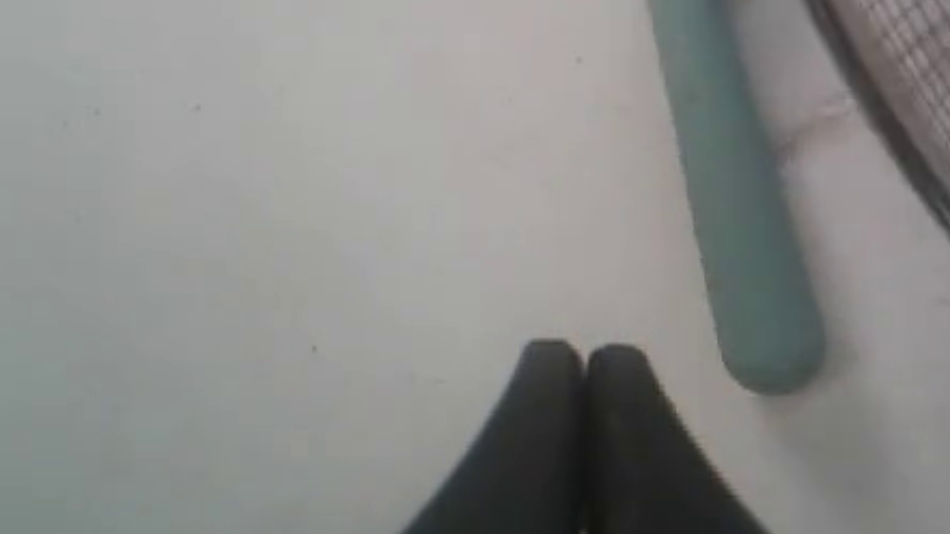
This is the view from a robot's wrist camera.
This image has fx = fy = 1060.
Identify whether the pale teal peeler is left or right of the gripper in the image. right
